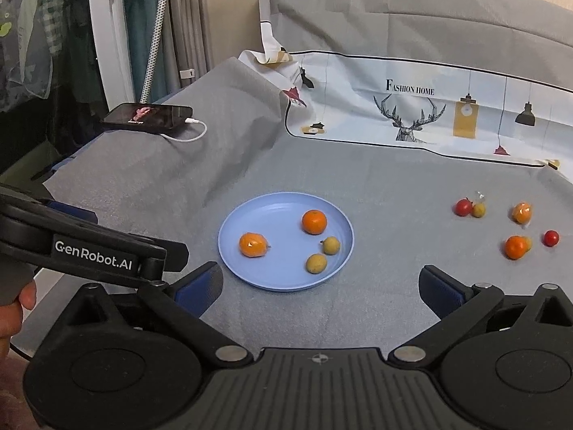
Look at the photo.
Is the orange fruit at [314, 221] more than 2 centimetres wide from edge to edge? Answer in JSON.
Answer: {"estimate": true}
For the red cherry tomato at [552, 238] to end up at the orange fruit at [314, 221], does it shift right or left? Answer in JSON.
Answer: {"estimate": "left"}
Direction check: does moving the red cherry tomato at [552, 238] to the blue plate at [273, 216] mean going left or right in the image? Answer in JSON.
Answer: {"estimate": "left"}
